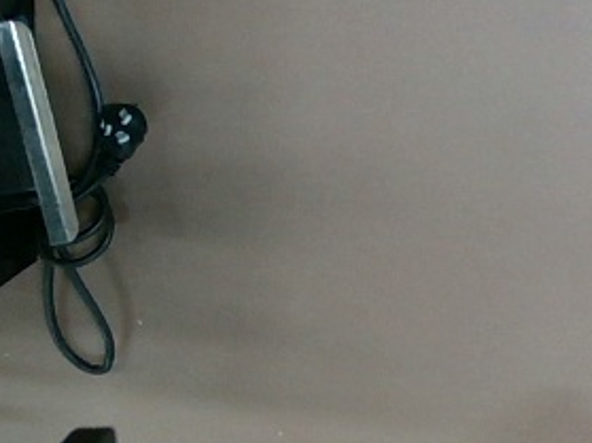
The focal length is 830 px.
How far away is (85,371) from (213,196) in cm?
18.9

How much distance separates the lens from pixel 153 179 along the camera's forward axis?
0.664m

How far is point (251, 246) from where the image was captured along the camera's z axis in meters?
0.662

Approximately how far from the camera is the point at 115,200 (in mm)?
675

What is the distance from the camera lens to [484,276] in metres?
0.630

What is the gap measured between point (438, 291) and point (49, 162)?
29.3cm

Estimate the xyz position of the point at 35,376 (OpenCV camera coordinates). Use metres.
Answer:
(-0.208, 0.124, 0.736)

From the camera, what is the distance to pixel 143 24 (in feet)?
2.048

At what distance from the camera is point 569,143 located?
58.4cm

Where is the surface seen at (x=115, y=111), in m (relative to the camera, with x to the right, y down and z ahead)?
(-0.127, -0.081, 0.619)

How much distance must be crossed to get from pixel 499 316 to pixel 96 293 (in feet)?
1.054

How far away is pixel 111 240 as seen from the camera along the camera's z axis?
0.684 m

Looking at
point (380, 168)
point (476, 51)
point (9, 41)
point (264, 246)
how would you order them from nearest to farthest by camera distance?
point (9, 41) < point (476, 51) < point (380, 168) < point (264, 246)

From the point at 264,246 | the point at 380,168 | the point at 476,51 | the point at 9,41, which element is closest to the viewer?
the point at 9,41

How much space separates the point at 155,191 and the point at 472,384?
0.292 metres

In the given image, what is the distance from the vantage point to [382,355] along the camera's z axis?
2.186 feet

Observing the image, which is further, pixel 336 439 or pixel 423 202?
pixel 336 439

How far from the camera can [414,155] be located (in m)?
0.611

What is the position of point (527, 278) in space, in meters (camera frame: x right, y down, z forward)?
(0.178, 0.045, 0.623)

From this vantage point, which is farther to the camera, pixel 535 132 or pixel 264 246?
pixel 264 246

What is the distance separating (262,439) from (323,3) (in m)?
0.360

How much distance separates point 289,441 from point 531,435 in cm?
19.8

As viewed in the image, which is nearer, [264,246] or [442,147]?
[442,147]
